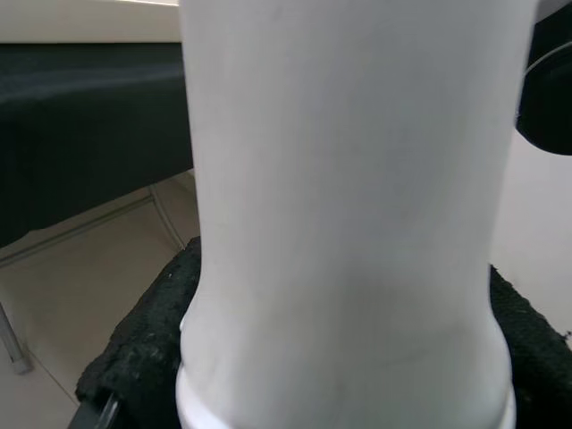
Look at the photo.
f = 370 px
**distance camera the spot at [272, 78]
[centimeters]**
5.9 centimeters.

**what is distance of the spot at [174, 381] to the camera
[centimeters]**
6.1 centimeters.

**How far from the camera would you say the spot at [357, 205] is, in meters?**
0.060 meters.

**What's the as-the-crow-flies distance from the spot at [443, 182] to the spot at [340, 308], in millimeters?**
28 millimeters.

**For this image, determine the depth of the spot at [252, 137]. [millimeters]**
62 millimeters.

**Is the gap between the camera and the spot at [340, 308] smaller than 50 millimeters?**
No.

